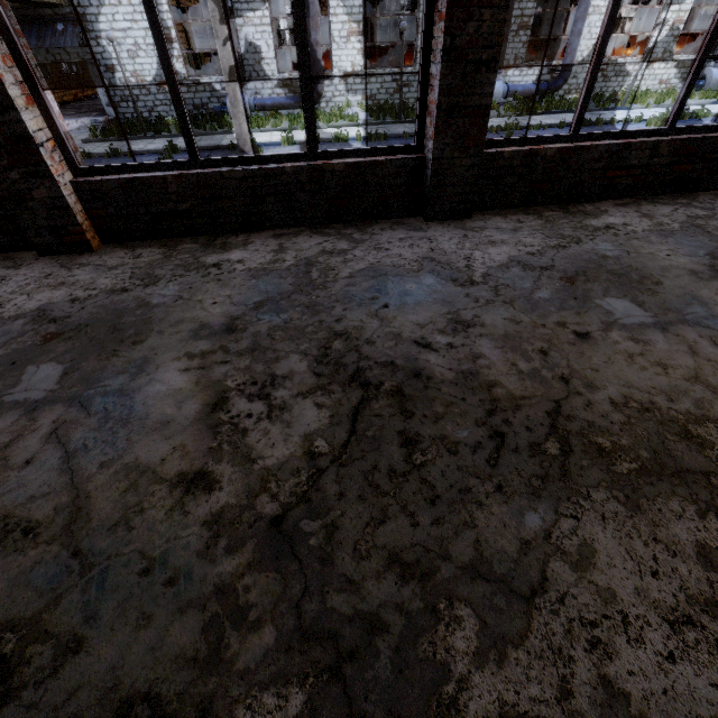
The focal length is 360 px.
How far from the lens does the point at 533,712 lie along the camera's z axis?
122cm

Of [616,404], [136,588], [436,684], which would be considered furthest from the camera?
[616,404]

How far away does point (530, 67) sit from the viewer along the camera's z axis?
20.1 m

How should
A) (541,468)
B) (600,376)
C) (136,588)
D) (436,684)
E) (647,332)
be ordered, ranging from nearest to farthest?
1. (436,684)
2. (136,588)
3. (541,468)
4. (600,376)
5. (647,332)

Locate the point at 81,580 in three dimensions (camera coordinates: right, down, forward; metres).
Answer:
(-1.21, 0.96, 1.56)

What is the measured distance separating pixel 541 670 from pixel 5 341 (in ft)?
13.2

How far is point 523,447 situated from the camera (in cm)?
200

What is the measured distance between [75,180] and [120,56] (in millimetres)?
20242

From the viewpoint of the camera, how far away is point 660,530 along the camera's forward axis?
1.65 m

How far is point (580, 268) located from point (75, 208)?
527 centimetres

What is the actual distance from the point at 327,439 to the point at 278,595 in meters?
0.80

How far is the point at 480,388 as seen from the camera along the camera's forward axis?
2.34 meters

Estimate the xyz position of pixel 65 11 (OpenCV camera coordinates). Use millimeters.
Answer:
(-13101, -15505, 16031)

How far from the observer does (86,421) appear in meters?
2.23

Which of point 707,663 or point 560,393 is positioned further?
point 560,393

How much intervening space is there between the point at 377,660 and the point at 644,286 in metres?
3.59

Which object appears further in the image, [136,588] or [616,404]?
[616,404]

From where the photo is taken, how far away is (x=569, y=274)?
3.42 metres

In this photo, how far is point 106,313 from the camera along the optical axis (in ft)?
10.3

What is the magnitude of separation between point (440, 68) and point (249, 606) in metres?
4.52

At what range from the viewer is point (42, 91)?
134 inches

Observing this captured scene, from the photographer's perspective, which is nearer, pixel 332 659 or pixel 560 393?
pixel 332 659

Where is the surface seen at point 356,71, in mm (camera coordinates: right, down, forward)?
(-148, -15217, 18984)
